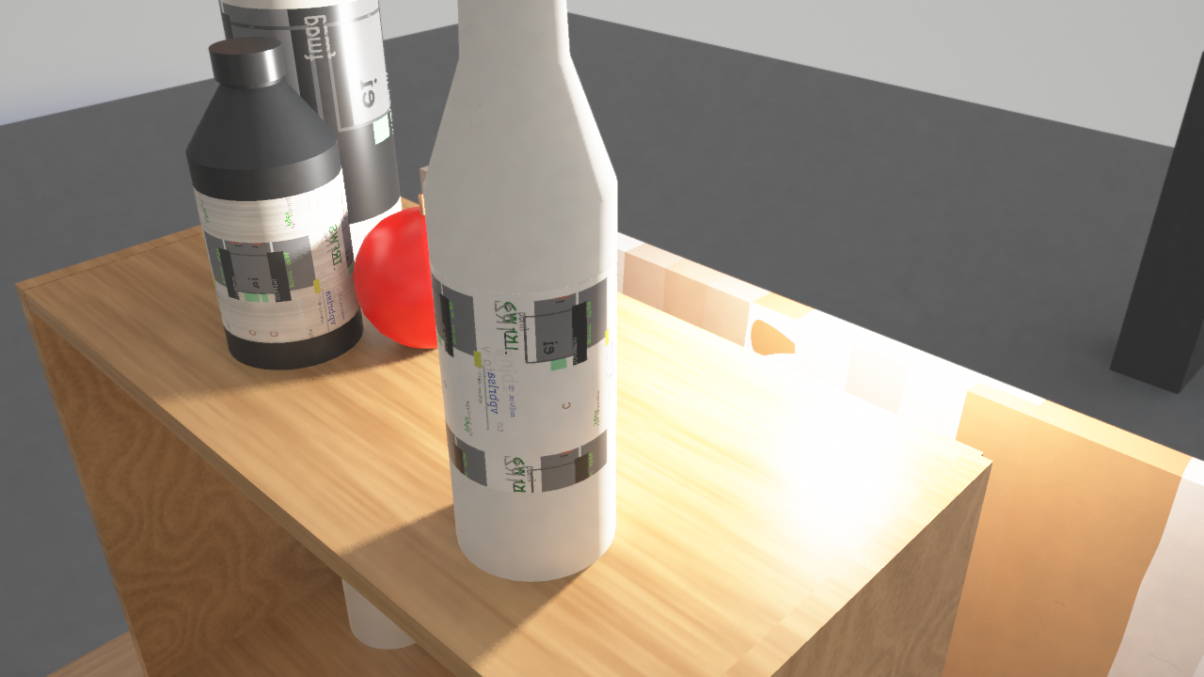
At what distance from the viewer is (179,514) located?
0.676 meters

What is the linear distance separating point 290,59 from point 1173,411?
257.0 cm

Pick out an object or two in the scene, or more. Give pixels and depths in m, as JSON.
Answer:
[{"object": "bottle", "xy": [273, 213], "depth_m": 0.443}]

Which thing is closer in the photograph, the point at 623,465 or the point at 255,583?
the point at 623,465

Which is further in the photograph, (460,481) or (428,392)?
(428,392)

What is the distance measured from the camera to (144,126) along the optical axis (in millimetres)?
4395

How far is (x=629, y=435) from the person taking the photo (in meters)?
0.436

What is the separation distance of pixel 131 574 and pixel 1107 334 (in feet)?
9.077

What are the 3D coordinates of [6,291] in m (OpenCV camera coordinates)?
(-1.798, -0.143, 3.076)

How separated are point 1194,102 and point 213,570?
93.00 inches

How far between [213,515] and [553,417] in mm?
457

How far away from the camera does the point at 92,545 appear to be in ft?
6.883

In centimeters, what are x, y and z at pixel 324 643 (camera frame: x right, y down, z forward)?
(-20.2, 22.3, 74.4)

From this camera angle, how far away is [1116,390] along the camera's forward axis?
2587 millimetres

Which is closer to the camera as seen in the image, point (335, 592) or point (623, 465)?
point (623, 465)

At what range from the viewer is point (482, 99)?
286 millimetres

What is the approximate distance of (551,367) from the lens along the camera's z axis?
0.317 metres

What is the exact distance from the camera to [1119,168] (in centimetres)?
392.6
